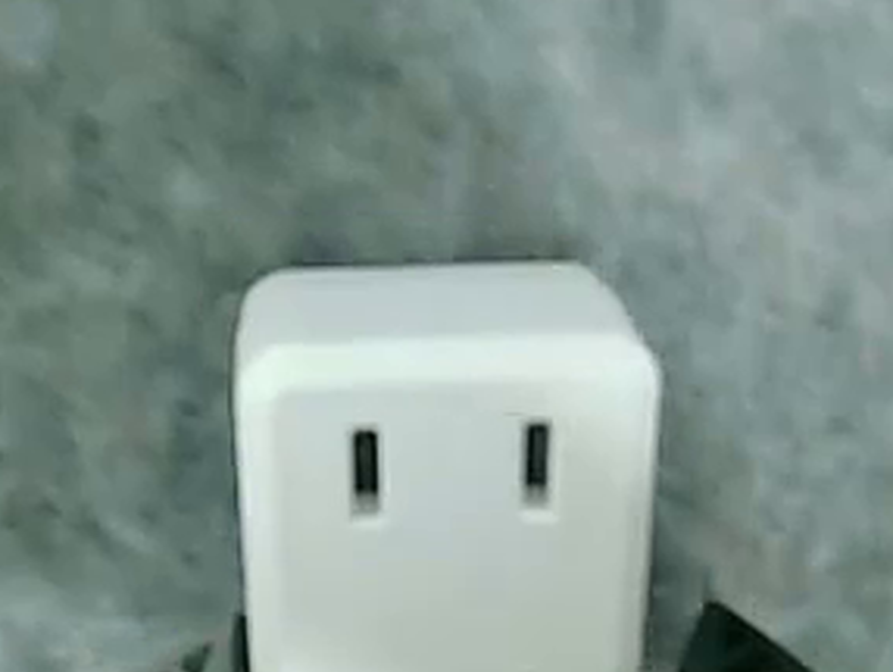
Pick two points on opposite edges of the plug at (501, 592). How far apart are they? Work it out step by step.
True size ≈ 3.0 cm
Edge pixels: (246, 600), (646, 589)
Size in the image = √((646 - 246)² + (600 - 589)²) = 400 px
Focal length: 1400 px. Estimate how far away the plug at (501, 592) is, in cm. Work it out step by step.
Depth = focal length · true size / size in the image = 1400 · 3.0 / 400 = 10.5 cm
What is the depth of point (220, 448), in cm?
12.1
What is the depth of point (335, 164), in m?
0.112
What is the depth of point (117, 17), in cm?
10.8
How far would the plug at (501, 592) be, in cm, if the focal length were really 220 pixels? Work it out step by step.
Depth = focal length · true size / size in the image = 220 · 3.0 / 400 = 1.6 cm
